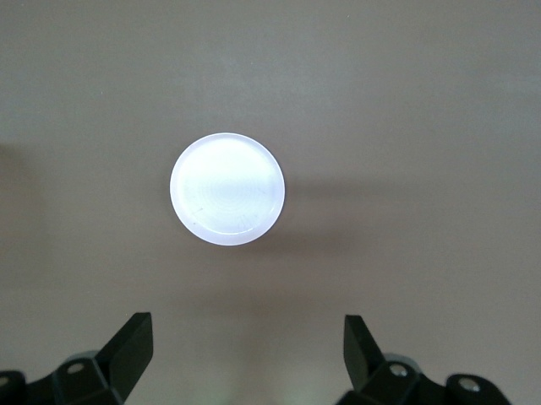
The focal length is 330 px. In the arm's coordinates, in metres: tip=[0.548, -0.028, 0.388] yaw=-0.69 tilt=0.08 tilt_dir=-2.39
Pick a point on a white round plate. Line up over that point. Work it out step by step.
White round plate: at (228, 186)
Spot straight below the gripper: (266, 195)
Gap right in the image ≈ -0.062 m
Gap up in the image ≈ 0.017 m
Image right, in the arm's axes = (cos(yaw), sin(yaw)) = (cos(-0.69), sin(-0.69)) = (0.771, -0.637)
Image up, in the arm's axes = (-sin(yaw), cos(yaw)) = (0.637, 0.771)
Move = gap right · image right + gap up · image up = -0.062 · (0.771, -0.637) + 0.017 · (0.637, 0.771) = (-0.037, 0.053) m
Target = tip + move = (0.548, -0.028) + (-0.037, 0.053) = (0.511, 0.025) m
Distance to move = √((-0.037)² + 0.053²) = 0.065 m
Lined up to begin with (within 0.02 m)? 0.065 ≥ 0.02, so no
